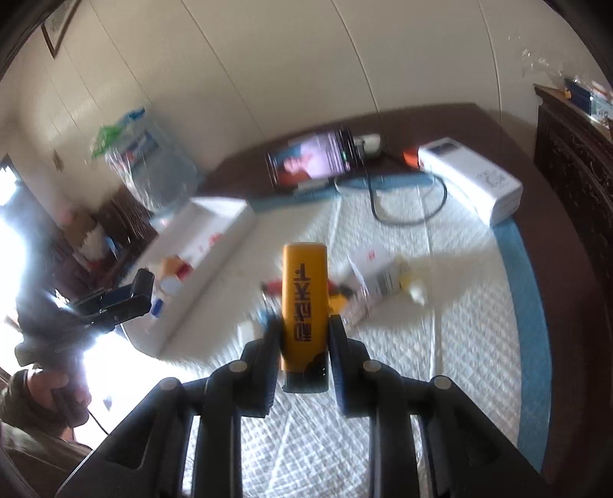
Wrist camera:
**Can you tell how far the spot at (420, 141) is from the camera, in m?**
Maybe 0.365 m.

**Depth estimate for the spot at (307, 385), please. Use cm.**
I'd estimate 10.3 cm.

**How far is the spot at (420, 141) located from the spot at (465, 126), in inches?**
Close to 5.0 in.

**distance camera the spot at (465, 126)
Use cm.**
Somewhere near 34.5 cm.

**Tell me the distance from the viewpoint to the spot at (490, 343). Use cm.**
It's roughly 14.3 cm from the lens.

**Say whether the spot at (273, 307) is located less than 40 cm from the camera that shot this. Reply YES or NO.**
YES

